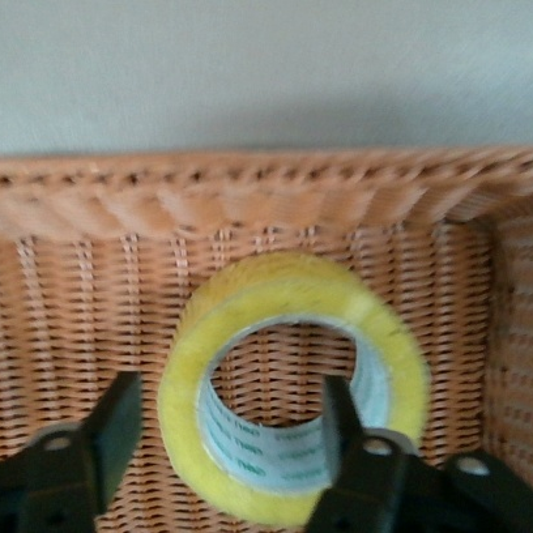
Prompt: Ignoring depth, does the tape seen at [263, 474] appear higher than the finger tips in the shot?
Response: No.

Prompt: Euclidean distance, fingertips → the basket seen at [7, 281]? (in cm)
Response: Straight-line range from the fingertips to the basket seen at [7, 281]: 14.4 centimeters.

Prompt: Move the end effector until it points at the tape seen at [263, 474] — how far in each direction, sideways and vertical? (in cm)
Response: To face the tape seen at [263, 474] head-on, the hand should translate 1.0 centimeters to the right and 5.4 centimeters down.

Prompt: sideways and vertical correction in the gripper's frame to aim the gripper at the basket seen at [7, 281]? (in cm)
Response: Aligning the claw with the basket seen at [7, 281] in the end effector's frame takes 11.4 centimeters to the left and 2.8 centimeters up.

